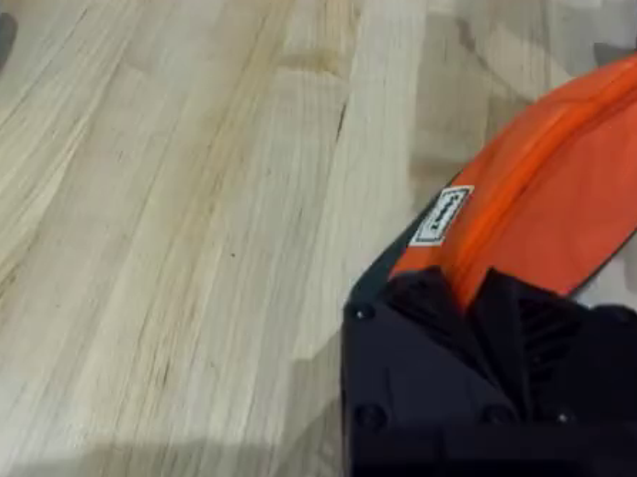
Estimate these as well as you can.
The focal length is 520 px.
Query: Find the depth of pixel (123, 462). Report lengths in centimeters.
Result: 22.0 centimeters
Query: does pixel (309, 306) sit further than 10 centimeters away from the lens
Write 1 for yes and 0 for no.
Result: 1
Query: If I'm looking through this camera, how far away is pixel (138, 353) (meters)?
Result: 0.241 meters
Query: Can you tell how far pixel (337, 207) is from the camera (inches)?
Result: 11.3 inches
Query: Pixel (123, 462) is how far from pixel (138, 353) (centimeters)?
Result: 4.6 centimeters
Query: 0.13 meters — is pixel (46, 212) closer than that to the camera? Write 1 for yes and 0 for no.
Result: 0
